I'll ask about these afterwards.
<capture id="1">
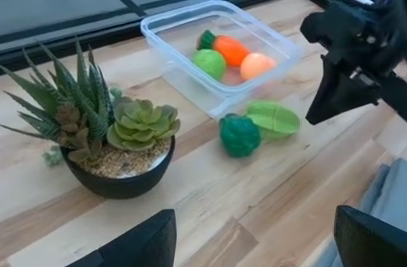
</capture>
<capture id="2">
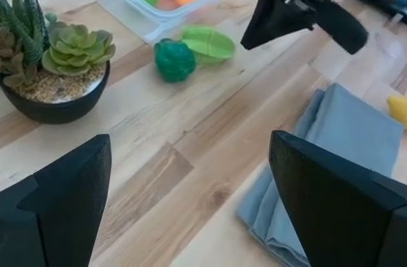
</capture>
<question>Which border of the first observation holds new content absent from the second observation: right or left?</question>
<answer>left</answer>
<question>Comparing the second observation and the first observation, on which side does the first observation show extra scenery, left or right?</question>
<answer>left</answer>
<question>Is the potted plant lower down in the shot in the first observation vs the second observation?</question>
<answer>yes</answer>
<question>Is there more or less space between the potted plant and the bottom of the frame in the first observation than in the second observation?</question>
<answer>less</answer>
